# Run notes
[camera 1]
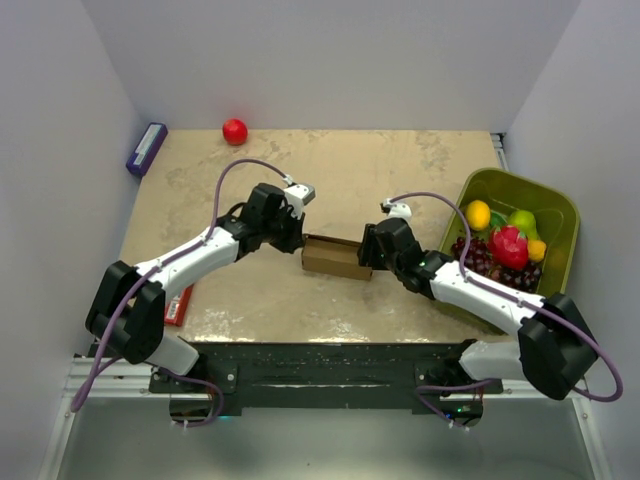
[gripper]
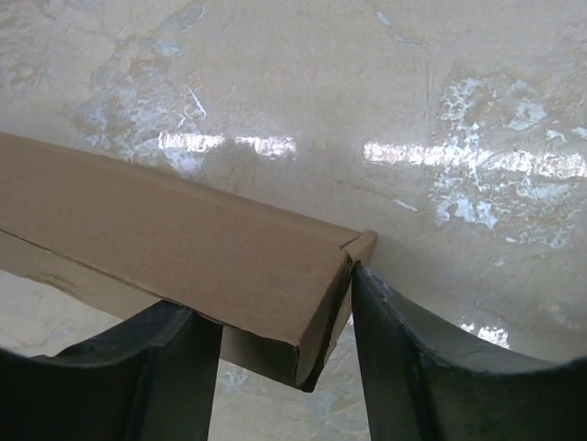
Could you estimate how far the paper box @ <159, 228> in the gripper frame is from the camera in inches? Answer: 5.3 inches
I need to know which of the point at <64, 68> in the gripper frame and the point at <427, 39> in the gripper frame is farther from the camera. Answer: The point at <64, 68> in the gripper frame
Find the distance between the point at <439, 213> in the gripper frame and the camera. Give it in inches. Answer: 8.4 inches
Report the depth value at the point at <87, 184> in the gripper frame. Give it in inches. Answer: 5.9 inches
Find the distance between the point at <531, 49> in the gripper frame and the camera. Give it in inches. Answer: 7.9 inches
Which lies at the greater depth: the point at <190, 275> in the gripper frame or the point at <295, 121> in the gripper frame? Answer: The point at <295, 121> in the gripper frame
